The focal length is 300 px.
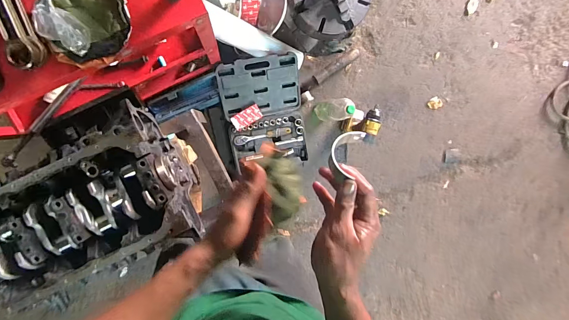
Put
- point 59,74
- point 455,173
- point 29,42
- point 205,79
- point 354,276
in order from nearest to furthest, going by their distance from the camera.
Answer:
point 354,276 → point 29,42 → point 59,74 → point 205,79 → point 455,173

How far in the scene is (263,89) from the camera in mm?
1261

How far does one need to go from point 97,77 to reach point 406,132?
53.13 inches

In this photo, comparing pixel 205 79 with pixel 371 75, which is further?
pixel 371 75

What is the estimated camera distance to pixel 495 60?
5.155ft

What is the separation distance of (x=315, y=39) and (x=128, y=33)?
0.948 m

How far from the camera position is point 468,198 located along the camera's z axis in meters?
1.649

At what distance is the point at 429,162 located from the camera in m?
1.578

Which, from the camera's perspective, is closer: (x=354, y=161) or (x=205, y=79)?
(x=205, y=79)

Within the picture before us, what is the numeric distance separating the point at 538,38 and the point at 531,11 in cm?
14.3

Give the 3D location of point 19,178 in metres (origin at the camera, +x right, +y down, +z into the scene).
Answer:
(-0.602, 0.041, 0.652)

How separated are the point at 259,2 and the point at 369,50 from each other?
554 mm

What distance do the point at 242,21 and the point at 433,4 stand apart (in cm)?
93.4

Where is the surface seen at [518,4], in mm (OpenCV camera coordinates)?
(1168, -781, 1552)

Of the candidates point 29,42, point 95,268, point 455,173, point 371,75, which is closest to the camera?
point 29,42

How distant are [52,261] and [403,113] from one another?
58.36 inches

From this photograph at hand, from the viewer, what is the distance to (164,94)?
123.6 centimetres

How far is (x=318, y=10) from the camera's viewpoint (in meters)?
1.104

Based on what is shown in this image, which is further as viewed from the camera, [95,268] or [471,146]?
[471,146]

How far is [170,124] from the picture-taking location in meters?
0.998

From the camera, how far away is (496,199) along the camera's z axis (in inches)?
65.82

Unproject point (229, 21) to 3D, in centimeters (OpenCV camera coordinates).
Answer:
(-23.3, -58.1, 122.4)

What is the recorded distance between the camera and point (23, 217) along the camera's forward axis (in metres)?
0.677
